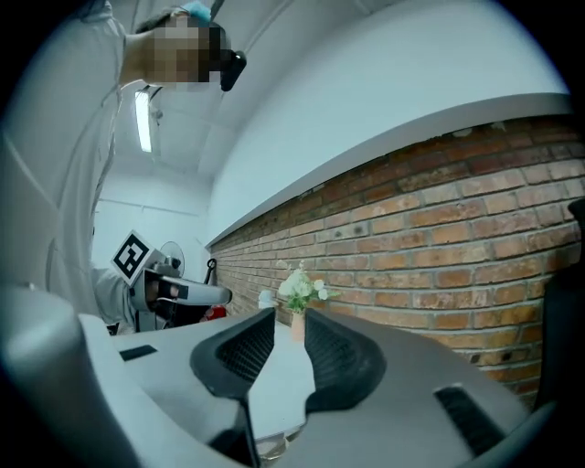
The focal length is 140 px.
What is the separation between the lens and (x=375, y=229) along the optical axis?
41.8cm

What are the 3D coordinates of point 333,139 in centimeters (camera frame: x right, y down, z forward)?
(14.6, -35.4, 41.7)

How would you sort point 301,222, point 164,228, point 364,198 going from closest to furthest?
point 364,198, point 301,222, point 164,228

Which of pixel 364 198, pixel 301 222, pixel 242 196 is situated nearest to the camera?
pixel 364 198

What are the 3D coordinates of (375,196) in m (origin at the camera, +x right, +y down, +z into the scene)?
(0.289, -0.146, 0.426)

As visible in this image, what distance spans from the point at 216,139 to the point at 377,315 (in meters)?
2.775

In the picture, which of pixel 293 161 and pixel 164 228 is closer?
pixel 293 161

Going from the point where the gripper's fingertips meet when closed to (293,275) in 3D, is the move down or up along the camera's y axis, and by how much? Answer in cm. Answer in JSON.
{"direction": "down", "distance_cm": 7.1}

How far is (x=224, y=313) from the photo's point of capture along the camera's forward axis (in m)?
1.496

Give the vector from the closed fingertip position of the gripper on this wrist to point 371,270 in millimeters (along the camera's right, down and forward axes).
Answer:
(268, 49, 303)

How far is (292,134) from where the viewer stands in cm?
61.8

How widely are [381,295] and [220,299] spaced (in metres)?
0.439

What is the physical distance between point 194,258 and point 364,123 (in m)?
3.053

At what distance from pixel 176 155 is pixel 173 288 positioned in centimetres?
315.9

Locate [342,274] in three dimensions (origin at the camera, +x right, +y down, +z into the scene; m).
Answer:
(0.188, 0.134, 0.488)

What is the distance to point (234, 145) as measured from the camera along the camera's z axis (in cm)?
169.8

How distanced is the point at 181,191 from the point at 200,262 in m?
1.541

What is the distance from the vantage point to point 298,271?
50.7 centimetres

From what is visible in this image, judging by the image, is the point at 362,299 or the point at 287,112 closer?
the point at 362,299

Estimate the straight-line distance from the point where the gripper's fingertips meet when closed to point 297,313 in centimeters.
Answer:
48.3

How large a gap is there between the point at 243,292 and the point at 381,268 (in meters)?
1.101

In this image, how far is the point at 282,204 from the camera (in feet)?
2.748

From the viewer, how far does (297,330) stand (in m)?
0.510

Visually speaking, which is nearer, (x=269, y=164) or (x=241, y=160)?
(x=269, y=164)

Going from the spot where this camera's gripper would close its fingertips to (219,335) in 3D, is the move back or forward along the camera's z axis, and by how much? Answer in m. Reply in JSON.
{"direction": "back", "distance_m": 0.051}

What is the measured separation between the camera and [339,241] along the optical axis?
51.8 centimetres

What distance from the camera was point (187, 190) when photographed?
7.936 feet
